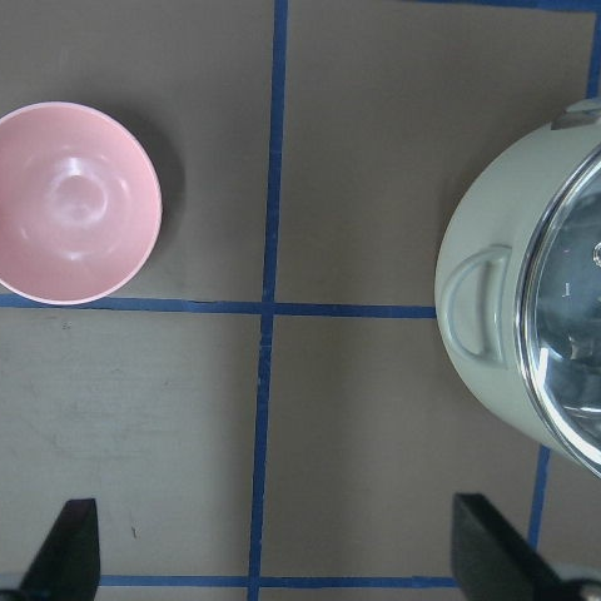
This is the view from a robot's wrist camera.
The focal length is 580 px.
**Question:** Work out how far the gripper fingertips are from the lid.
**Answer:** Approximately 0.365 meters

